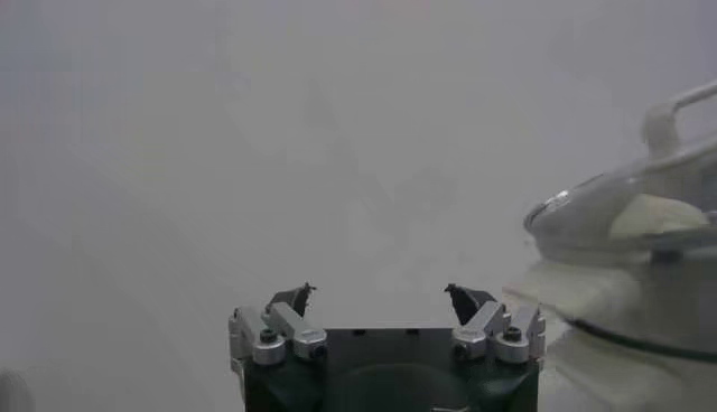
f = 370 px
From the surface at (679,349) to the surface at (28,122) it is 699 millimetres.
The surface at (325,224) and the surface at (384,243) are 91 millimetres apart.
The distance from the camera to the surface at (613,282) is 215 millimetres.
